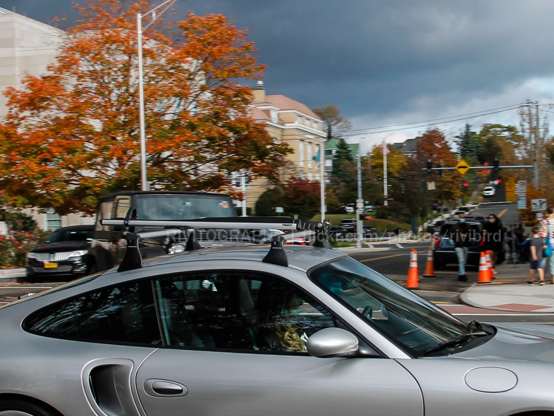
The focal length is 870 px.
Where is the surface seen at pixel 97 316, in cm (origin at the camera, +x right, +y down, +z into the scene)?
(-89, 54, 439)

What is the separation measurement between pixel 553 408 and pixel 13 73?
63.8 meters

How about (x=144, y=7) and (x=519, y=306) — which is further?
(x=144, y=7)

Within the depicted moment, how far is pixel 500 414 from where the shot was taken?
361 centimetres

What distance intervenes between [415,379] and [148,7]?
3080 cm

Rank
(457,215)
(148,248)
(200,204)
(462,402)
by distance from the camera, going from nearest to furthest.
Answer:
(462,402) → (148,248) → (200,204) → (457,215)

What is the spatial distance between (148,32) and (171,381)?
98.8ft

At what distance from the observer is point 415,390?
373 cm

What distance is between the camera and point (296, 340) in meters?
4.07

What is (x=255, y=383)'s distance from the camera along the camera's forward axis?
392 centimetres

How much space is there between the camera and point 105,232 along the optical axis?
1521 centimetres

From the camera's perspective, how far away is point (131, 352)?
13.8 ft

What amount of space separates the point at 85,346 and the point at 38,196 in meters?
27.7

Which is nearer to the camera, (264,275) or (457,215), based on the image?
(264,275)

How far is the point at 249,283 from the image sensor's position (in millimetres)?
4235

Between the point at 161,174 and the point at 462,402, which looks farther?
the point at 161,174

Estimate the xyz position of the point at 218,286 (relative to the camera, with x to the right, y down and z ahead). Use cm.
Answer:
(-28, 38, 427)

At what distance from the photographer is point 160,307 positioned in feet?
14.2

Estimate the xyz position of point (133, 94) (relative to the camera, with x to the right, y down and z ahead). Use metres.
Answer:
(-5.27, -4.17, 32.54)

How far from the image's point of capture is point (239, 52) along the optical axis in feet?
106

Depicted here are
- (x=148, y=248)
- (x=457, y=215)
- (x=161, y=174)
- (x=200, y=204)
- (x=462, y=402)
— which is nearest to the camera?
(x=462, y=402)

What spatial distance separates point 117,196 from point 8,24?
52107mm

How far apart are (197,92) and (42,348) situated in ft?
94.2
